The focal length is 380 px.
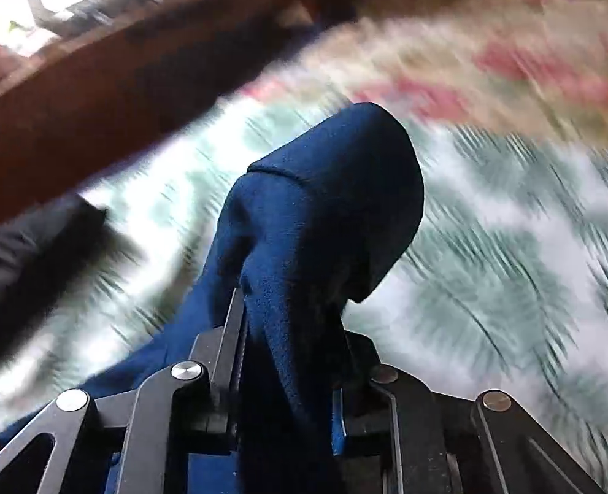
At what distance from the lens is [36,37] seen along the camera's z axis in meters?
0.857

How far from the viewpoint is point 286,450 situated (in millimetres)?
93

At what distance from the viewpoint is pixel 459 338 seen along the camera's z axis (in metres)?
0.293

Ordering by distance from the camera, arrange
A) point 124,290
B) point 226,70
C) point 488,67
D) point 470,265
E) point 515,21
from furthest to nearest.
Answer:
point 226,70 → point 515,21 → point 488,67 → point 124,290 → point 470,265

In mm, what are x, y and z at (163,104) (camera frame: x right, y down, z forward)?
(-485, -485, 1172)

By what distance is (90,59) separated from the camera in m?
0.906

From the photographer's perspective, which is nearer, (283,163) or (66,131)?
(283,163)

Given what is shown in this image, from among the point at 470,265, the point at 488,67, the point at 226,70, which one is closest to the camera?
the point at 470,265

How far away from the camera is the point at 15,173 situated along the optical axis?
0.827 meters

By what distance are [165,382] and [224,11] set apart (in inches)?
61.09

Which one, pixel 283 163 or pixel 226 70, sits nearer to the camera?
pixel 283 163

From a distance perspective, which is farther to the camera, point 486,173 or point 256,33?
point 256,33

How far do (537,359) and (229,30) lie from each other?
1.494 meters

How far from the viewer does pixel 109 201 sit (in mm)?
539

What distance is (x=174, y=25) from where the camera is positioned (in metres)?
1.110

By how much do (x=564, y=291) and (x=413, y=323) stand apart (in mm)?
151

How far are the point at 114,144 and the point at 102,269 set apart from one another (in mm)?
826

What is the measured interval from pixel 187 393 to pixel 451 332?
27.3 centimetres

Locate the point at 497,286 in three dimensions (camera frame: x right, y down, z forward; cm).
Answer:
(18.0, 4.1, 31.8)

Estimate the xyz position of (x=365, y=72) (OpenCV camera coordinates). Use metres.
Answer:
(0.140, -0.377, 0.754)

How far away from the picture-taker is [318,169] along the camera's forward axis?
0.099 meters

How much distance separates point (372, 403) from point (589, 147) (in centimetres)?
55.1

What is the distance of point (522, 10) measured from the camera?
3.019ft
